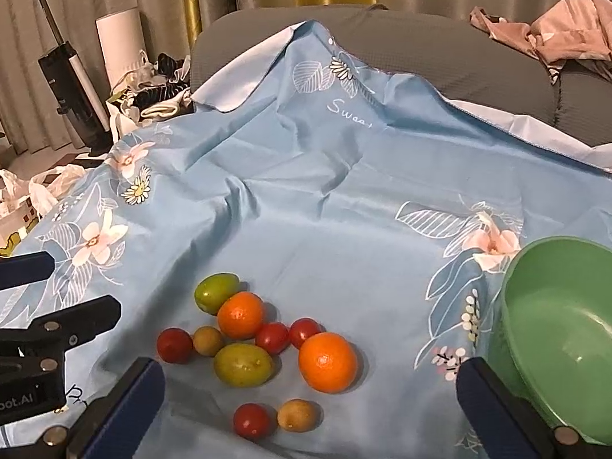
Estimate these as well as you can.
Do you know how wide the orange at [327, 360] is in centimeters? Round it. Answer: 5
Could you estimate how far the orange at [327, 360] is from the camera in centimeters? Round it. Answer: 24
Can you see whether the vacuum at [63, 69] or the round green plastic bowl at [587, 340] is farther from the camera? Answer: vacuum
